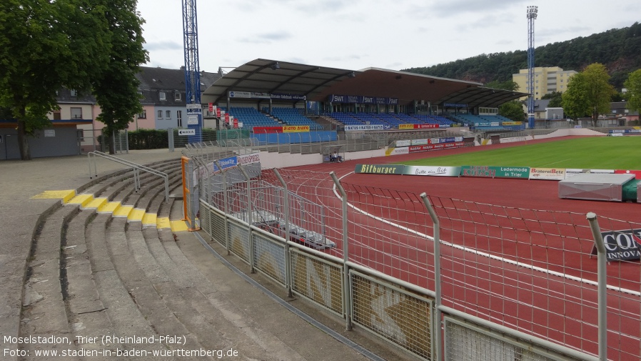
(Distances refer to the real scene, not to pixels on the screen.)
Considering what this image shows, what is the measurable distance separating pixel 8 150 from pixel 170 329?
29524mm

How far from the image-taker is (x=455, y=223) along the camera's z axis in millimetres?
14219

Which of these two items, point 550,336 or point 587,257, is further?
point 587,257

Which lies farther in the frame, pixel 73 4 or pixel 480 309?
pixel 73 4

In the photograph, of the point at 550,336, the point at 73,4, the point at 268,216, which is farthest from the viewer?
the point at 73,4

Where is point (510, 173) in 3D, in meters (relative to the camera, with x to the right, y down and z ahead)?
(11.26, -0.42, 27.03)

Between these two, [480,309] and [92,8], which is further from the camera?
[92,8]

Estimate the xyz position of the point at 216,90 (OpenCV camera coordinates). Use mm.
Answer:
(-11105, -9617, 48844)

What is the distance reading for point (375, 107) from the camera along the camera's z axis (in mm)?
69875

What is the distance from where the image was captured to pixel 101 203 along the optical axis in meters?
14.3

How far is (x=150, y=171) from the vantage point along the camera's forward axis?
18.9 m

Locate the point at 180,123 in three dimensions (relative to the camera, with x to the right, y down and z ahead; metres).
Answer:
(-20.18, -8.26, 66.06)

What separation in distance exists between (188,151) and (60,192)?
36.6 feet

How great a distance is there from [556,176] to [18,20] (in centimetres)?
2998

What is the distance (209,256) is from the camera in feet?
36.2

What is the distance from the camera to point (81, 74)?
2681 centimetres

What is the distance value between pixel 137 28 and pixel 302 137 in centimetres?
1636

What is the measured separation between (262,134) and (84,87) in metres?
13.7

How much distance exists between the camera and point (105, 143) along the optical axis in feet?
132

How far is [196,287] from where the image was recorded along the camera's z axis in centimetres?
848

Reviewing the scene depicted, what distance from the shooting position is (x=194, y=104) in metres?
38.8

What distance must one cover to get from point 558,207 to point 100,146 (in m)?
36.1

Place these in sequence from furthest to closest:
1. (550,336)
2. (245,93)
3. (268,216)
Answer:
1. (245,93)
2. (268,216)
3. (550,336)
